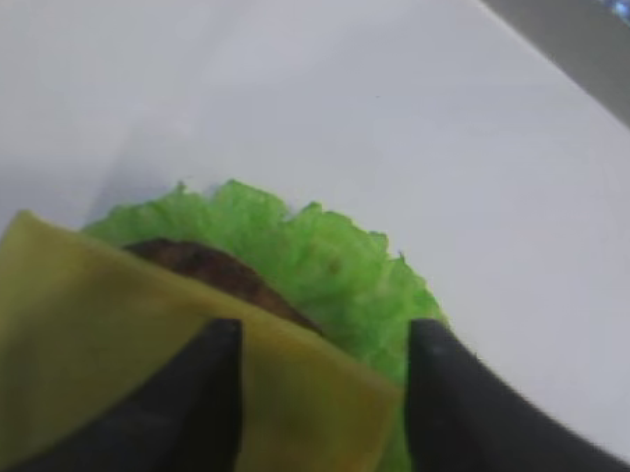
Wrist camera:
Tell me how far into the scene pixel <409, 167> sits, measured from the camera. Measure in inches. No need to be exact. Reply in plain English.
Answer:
The camera is 7 in from pixel <409, 167>.
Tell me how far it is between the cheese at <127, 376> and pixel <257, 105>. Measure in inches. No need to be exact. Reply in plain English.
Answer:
I'd say 4 in.
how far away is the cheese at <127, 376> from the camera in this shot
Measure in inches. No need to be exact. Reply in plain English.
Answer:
Depth: 6 in.
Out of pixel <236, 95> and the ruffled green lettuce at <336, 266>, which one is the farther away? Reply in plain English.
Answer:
Pixel <236, 95> is further.
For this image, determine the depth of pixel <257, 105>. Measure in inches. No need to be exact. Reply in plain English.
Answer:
Its depth is about 8 in.
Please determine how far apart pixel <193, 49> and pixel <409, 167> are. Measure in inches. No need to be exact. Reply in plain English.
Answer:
About 3 in.
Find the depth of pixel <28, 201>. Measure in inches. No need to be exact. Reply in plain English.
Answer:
Roughly 8 in.
